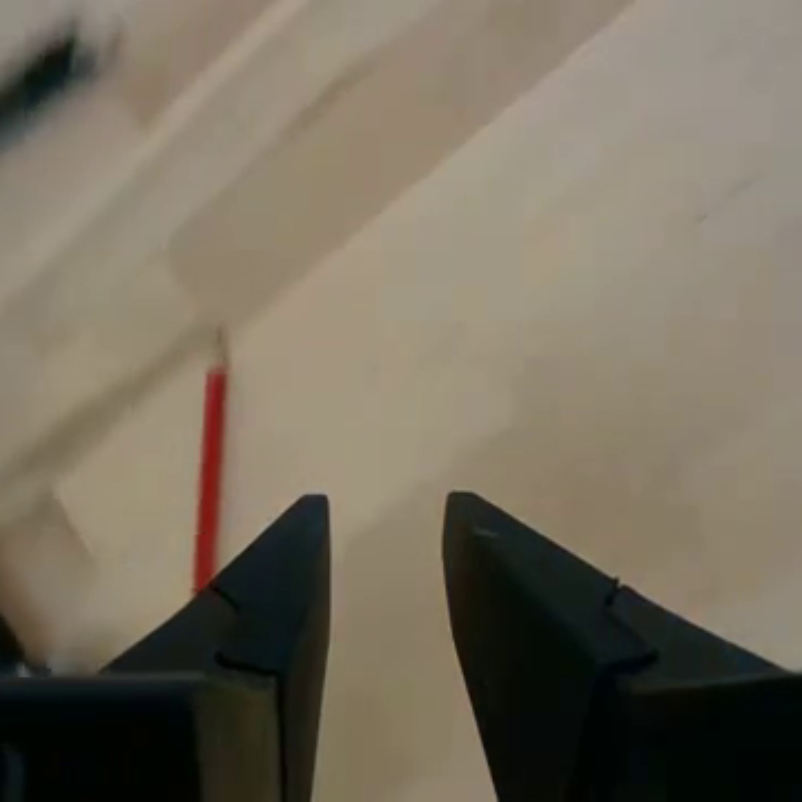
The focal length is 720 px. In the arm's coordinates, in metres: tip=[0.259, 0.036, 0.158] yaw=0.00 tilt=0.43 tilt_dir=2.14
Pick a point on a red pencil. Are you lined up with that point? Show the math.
Red pencil: at (217, 377)
Going straight down, the gripper lands at: (452, 462)
Gap right in the image: about -0.097 m
Gap up in the image: about 0.033 m
Image right, in the arm's axes = (cos(yaw), sin(yaw)) = (cos(0.00), sin(0.00)) = (1.000, 0.000)
Image up, in the arm's axes = (-sin(yaw), cos(yaw)) = (0.000, 1.000)
Move = gap right * image right + gap up * image up = -0.097 * (1.000, 0.000) + 0.033 * (0.000, 1.000) = (-0.097, 0.033) m
New position = tip + move = (0.259, 0.036) + (-0.097, 0.033) = (0.162, 0.069) m
Length of the move = sqrt((-0.097)^2 + 0.033^2) = 0.102 m
Lined up (within 0.02 m)? 0.102 >= 0.02, so no
